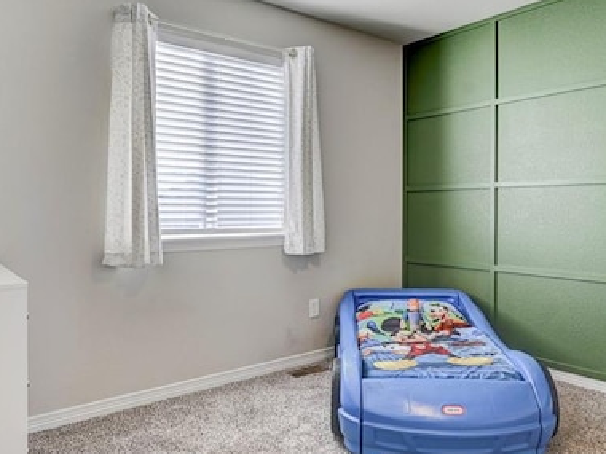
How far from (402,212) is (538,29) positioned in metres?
1.66

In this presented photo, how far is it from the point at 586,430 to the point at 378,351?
108 cm

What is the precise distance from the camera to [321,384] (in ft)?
10.7

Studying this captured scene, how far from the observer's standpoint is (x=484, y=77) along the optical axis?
3776 mm

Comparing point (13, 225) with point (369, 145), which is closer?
point (13, 225)

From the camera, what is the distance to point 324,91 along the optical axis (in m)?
3.78

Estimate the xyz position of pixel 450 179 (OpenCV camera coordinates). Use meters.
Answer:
(1.14, -0.37, 4.01)

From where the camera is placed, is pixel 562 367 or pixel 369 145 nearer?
pixel 562 367

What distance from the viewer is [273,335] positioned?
3551mm

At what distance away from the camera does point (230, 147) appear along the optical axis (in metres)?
3.32

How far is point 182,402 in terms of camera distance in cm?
300

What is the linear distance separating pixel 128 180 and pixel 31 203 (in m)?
0.47

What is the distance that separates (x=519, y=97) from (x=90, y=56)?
8.87 feet

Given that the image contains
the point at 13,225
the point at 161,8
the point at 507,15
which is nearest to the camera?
the point at 13,225

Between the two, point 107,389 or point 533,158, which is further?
point 533,158

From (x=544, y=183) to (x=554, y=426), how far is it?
1.74m

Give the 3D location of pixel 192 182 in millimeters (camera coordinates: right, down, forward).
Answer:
(-665, -268, 3169)

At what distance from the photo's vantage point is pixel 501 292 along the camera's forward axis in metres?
3.70

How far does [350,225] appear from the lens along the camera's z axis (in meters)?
3.98

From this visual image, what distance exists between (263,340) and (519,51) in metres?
2.61

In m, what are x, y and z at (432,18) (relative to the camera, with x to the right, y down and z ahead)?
(0.92, -1.48, 3.71)

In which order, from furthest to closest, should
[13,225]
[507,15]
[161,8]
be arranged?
[507,15], [161,8], [13,225]

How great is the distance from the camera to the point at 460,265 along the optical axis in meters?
3.96
